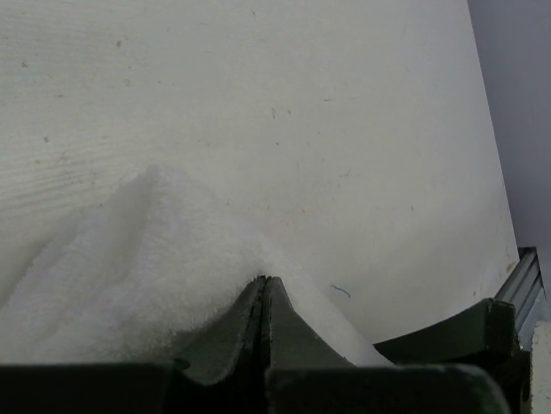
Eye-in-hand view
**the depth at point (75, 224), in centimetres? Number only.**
16.6

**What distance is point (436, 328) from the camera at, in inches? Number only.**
6.6

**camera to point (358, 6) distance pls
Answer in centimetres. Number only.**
34.6

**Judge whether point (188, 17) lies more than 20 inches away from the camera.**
Nope

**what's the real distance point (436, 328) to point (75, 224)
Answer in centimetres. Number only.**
16.3

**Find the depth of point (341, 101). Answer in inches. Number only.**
12.2

